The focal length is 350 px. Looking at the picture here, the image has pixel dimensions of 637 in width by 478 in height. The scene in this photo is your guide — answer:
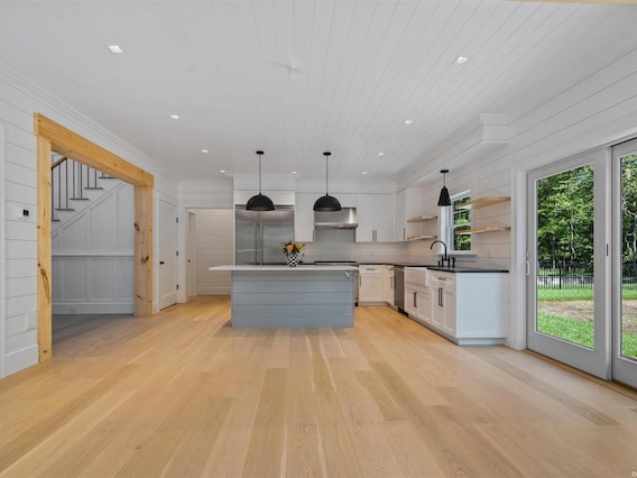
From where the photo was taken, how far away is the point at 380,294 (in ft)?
24.2

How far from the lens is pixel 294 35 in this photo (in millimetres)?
2599

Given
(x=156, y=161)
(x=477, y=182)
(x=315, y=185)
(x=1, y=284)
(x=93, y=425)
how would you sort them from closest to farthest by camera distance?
1. (x=93, y=425)
2. (x=1, y=284)
3. (x=477, y=182)
4. (x=156, y=161)
5. (x=315, y=185)

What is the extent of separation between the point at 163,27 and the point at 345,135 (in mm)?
2828

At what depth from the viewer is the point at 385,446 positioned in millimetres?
2020

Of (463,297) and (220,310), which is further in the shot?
(220,310)

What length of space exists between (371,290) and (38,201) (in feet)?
18.9

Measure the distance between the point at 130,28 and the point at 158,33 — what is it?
0.63 ft

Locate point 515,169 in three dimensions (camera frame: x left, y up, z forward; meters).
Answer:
(-2.33, 0.82, 4.14)

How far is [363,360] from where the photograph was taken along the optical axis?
143 inches

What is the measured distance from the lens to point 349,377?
313 centimetres

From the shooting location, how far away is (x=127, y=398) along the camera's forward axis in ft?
8.71

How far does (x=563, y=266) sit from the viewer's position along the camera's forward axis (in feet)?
11.8

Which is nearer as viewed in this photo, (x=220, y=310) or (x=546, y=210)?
(x=546, y=210)

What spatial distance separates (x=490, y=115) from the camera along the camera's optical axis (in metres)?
4.14

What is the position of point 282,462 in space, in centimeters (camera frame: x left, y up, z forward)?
(20, -121, 186)

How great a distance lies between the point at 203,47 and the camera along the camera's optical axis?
274cm

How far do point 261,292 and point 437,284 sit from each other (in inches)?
101

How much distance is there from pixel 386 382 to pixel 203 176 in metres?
5.93

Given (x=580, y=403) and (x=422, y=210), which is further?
(x=422, y=210)

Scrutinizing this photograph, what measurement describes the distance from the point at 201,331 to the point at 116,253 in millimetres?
2652

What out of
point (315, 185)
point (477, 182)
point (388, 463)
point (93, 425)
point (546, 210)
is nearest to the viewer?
point (388, 463)

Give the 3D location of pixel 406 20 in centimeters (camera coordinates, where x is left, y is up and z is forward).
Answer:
(-62, 154, 246)
